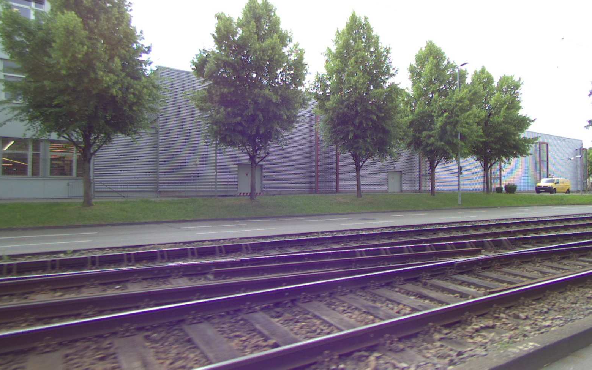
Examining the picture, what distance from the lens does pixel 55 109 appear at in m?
16.0

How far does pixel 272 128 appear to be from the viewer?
70.8ft

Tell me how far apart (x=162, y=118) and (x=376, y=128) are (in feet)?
51.1

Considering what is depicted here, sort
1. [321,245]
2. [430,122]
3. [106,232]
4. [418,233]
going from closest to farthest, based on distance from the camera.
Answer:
[321,245] < [418,233] < [106,232] < [430,122]

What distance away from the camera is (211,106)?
2145cm

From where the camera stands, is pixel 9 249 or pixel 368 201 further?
pixel 368 201

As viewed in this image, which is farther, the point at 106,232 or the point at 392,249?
the point at 106,232

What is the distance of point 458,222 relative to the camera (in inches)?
538

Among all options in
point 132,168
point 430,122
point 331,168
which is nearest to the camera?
point 132,168

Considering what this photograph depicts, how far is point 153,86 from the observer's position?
19691 mm

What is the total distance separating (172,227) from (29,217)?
6.74 meters

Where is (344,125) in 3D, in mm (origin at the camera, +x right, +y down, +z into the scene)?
(3409, -4074, 26795)

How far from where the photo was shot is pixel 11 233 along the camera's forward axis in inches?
490

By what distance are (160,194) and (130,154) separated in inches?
142

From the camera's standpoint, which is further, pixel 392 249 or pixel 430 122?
pixel 430 122

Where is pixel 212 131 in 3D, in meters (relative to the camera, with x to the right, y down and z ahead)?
(-4.62, -2.87, 20.47)

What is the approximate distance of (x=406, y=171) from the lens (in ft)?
140

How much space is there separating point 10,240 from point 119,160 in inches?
635

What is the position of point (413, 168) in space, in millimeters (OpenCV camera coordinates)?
(13386, -1874, 43395)

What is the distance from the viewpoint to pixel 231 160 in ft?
98.6

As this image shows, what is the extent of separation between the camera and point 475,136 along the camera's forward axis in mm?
32907

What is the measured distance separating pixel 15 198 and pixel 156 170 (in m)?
9.09

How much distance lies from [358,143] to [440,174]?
2402 cm
